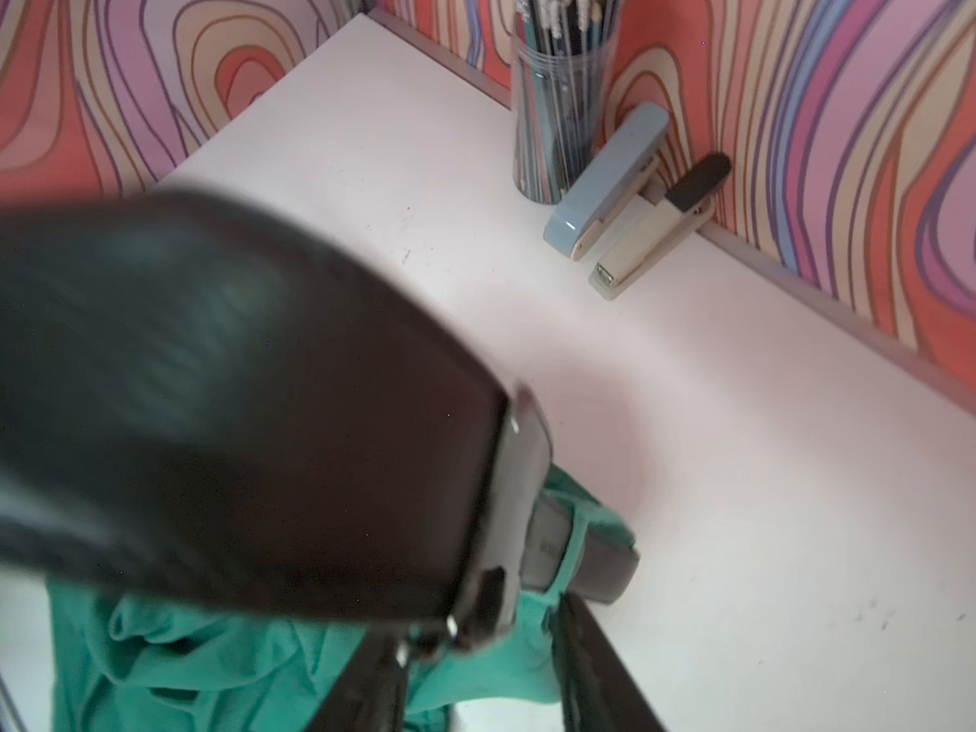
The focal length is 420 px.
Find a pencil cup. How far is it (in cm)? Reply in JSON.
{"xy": [560, 85], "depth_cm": 34.1}
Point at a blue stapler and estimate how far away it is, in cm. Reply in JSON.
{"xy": [622, 166], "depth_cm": 39.9}
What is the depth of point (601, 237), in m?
0.443
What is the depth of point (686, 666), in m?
0.322
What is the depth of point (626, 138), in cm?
40.3
